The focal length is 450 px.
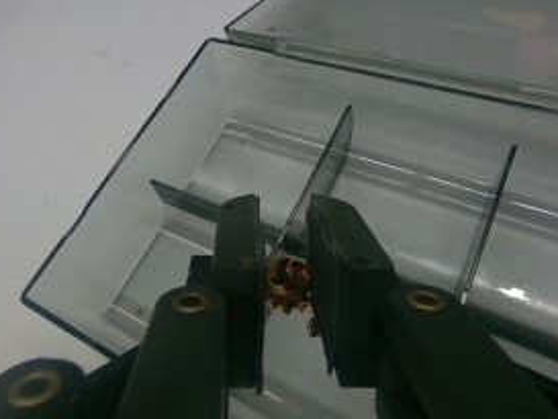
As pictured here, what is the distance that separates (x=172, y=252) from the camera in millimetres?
183

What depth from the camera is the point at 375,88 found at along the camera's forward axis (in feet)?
0.532

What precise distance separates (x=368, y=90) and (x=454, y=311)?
0.367 feet

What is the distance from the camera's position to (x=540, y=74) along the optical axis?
198 millimetres

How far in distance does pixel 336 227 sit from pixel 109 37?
241 mm

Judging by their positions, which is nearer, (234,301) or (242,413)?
(234,301)

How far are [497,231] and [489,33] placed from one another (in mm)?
105

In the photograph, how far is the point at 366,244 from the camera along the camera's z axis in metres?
0.082

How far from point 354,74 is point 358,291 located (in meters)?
0.107

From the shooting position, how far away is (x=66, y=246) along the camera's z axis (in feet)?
0.467

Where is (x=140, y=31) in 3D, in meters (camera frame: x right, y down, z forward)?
(-0.085, -0.109, 0.265)

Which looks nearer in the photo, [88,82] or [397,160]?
[397,160]

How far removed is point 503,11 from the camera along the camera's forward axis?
8.64 inches

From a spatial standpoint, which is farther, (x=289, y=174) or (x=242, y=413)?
(x=289, y=174)

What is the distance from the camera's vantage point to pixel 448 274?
16.1cm

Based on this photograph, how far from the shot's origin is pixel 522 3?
22.0 centimetres

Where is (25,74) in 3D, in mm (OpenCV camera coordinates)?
(-158, -84, 263)
